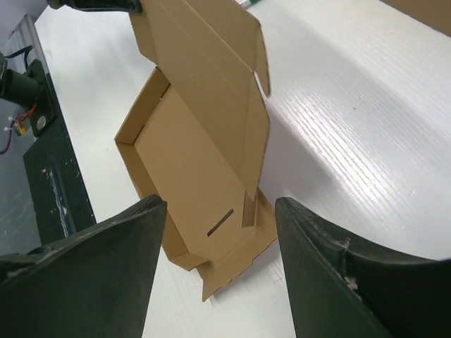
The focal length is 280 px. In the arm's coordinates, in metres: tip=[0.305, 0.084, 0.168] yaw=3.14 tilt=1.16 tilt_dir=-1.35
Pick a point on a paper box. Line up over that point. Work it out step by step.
Paper box: pixel (192, 139)
Spot straight below the gripper: (293, 216)
Error right in the image ≈ -0.121 m
Error up in the image ≈ 0.100 m
Image right, in the arm's axes = (cos(yaw), sin(yaw)) = (cos(3.14), sin(3.14)) = (-1.000, 0.002)
Image up, in the arm's axes = (-sin(yaw), cos(yaw)) = (-0.002, -1.000)
Move = error right · image right + error up · image up = -0.121 · (-1.000, 0.002) + 0.100 · (-0.002, -1.000) = (0.121, -0.100) m
Goal = tip + move = (0.305, 0.084) + (0.121, -0.100) = (0.426, -0.016) m
Length of the move = √(0.121² + (-0.100)²) = 0.157 m
Lined up before moving (within 0.02 m)? 0.157 ≥ 0.02, so no
